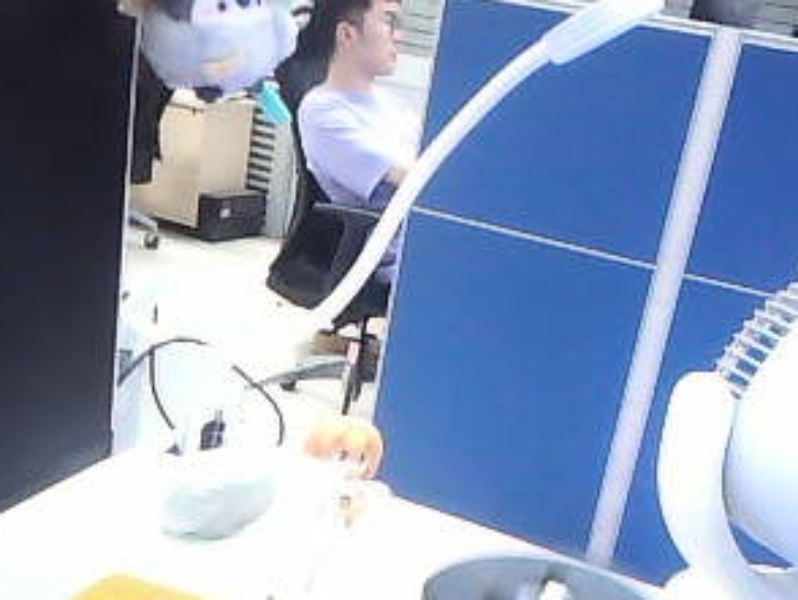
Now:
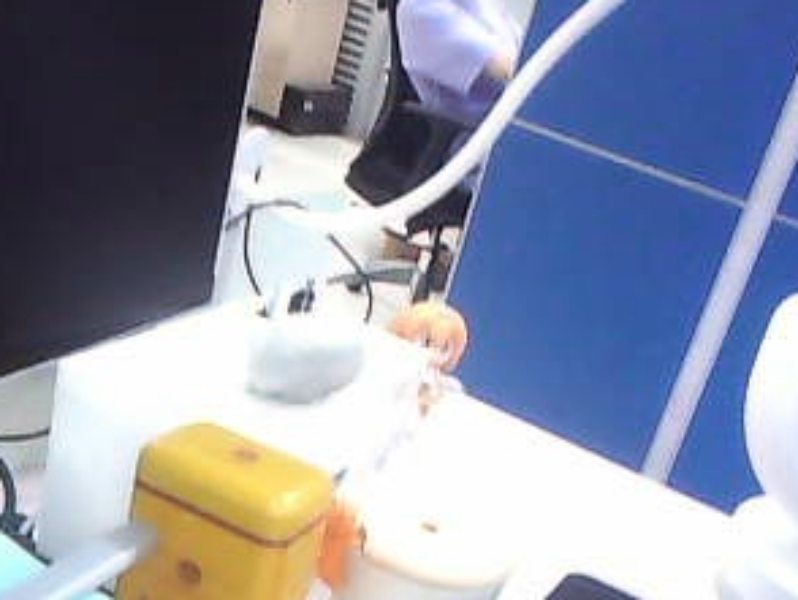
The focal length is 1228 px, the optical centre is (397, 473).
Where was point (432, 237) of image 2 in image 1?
[359, 329]
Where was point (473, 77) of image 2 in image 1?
[379, 171]
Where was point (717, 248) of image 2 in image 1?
[634, 312]
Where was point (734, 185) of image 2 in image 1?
[642, 250]
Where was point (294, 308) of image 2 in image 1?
[206, 440]
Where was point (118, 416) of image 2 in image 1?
[30, 580]
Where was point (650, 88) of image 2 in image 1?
[548, 165]
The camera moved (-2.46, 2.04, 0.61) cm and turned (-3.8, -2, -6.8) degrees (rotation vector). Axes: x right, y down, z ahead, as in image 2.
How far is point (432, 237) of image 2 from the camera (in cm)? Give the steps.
In image 1: (359, 329)
Lens distortion: small
Without the rotation = (359, 329) rotated by (3.8, 2, 6.8) degrees = (424, 245)
Shift in x = 424 - 432 = -8 px, too small to triangulate
Estimated depth ≈ 337.8 cm
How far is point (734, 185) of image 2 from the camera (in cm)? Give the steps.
In image 1: (642, 250)
Lens distortion: small
Without the rotation = (642, 250) rotated by (3.8, 2, 6.8) degrees = (721, 197)
Shift in x = 721 - 734 = -13 px
Pixels from centre = 721 - 397 = 324 px
Depth = (focal length * move right - pixels from centre * move ahead) / shift = (1228 * (-2.46) - 324 * 0.61) / (-13) = (-3020.88 - 197.64) / (-13) = -3218.52 / (-13) = 247.6 cm
